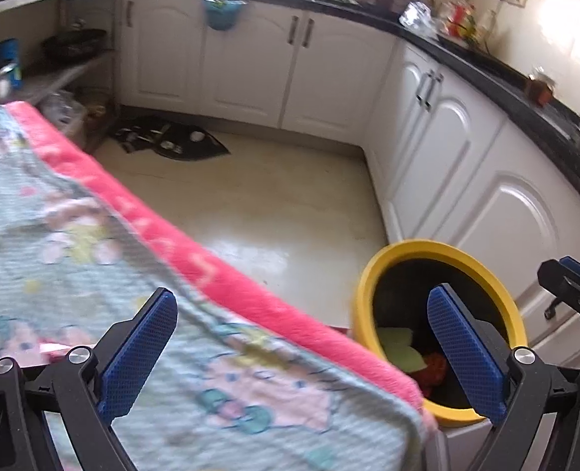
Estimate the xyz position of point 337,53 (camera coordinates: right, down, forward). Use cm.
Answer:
(19.9, -76.9, 113.4)

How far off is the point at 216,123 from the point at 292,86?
1.374ft

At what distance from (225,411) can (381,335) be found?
0.382m

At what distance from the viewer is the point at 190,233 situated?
39.57 inches

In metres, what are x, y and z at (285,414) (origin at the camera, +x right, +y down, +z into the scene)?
(-0.004, 0.129, 0.195)

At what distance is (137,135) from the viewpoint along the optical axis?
1.288 m

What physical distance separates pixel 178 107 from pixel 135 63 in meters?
0.318

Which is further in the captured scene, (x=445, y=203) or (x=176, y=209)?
(x=176, y=209)

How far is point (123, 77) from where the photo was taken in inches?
47.57

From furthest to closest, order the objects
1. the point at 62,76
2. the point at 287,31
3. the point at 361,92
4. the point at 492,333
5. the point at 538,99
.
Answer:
1. the point at 361,92
2. the point at 287,31
3. the point at 62,76
4. the point at 538,99
5. the point at 492,333

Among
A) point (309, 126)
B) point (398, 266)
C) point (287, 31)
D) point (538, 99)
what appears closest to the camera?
point (398, 266)

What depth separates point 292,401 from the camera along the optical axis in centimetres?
20.2

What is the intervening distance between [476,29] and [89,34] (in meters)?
1.855

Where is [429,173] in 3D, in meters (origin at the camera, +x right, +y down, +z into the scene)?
(0.402, -0.172, 0.810)

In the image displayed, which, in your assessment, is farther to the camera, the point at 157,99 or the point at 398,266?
the point at 157,99

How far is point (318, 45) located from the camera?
1114mm

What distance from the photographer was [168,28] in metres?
1.045

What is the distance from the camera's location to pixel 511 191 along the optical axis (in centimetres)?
47.4

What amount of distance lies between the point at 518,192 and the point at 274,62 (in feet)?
3.625

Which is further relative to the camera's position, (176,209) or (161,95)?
(161,95)

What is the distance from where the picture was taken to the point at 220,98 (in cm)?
131.5

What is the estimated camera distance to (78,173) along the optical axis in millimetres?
299

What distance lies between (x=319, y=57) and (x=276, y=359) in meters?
1.269
